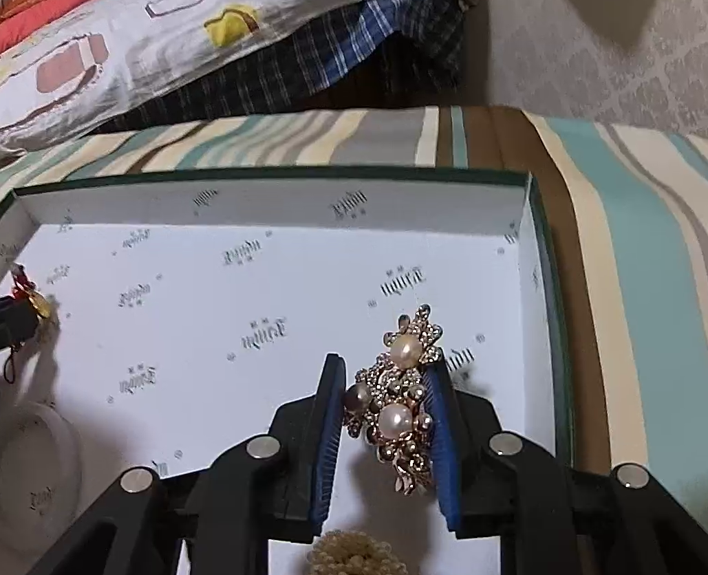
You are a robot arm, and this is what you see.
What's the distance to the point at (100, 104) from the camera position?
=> Roughly 0.462 meters.
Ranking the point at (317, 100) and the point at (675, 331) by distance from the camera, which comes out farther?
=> The point at (317, 100).
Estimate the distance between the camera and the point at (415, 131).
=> Roughly 0.257 meters.
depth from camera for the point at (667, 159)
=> Roughly 0.222 meters.
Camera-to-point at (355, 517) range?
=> Roughly 0.116 meters.
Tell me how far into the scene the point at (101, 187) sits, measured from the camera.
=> Roughly 0.202 meters.
